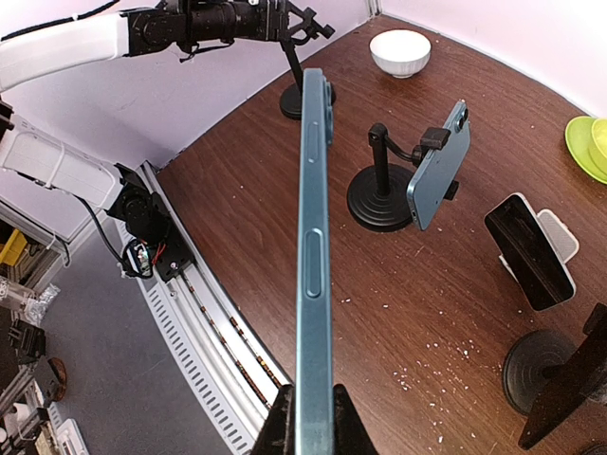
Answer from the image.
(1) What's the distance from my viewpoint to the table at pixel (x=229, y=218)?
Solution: 52.7 cm
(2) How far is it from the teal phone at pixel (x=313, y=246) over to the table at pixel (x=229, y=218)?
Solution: 47.0 cm
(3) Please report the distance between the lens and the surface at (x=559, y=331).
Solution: 31.4 cm
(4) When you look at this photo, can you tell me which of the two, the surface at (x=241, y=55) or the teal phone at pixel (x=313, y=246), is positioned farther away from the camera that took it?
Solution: the surface at (x=241, y=55)
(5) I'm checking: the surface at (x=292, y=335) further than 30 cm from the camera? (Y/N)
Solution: Y
